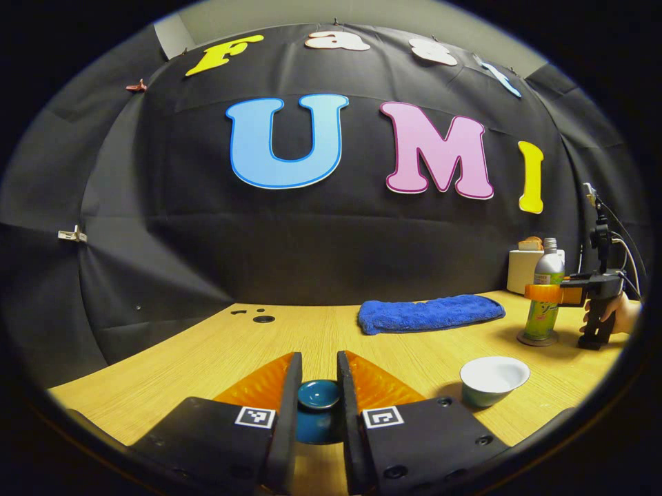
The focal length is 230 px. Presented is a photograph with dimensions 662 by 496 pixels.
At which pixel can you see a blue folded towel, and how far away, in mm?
(430, 313), 443 mm

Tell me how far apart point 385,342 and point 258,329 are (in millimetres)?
261

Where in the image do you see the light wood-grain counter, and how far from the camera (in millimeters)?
(306, 334), 407 millimeters

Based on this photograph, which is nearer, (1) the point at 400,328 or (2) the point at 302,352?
(2) the point at 302,352

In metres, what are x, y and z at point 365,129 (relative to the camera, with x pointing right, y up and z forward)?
(0.096, 0.355, 0.503)

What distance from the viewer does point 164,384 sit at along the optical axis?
0.516ft

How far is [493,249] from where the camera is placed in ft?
1.935

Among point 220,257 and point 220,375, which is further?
point 220,257

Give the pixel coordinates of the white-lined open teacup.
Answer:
[494, 379]

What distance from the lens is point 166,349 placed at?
0.806ft

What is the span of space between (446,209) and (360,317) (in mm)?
406

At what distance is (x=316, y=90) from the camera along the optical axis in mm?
471

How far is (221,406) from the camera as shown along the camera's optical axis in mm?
57

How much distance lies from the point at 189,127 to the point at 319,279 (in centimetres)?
64.3

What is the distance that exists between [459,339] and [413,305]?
0.210 meters

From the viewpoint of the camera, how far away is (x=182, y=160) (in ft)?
1.545

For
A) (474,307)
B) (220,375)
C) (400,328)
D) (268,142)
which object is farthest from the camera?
(268,142)

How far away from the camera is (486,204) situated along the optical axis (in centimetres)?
55.3

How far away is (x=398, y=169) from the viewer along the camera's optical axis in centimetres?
52.7

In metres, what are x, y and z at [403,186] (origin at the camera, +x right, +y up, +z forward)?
(0.192, 0.184, 0.538)
